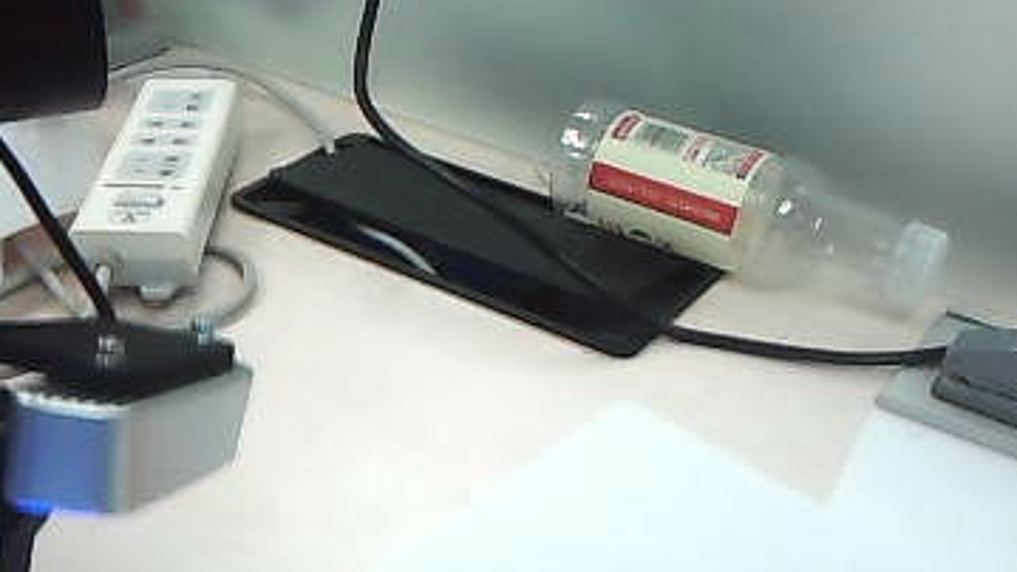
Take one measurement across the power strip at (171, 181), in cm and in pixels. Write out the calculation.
Real span ~ 6.5 cm
Opposite edges: (102, 160), (224, 198)
Apparent span = sqrt((224 - 102)**2 + (198 - 160)**2) = 128 px
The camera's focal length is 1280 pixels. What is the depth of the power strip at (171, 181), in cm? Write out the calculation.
Depth = focal length * real span / apparent span = 1280 * 6.5 / 128 = 65.0 cm
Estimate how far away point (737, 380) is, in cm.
60.3
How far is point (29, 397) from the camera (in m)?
0.243
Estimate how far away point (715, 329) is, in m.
0.635
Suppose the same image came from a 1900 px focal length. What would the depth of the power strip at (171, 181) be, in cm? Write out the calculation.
Depth = focal length * real span / apparent span = 1900 * 6.5 / 128 = 96.5 cm
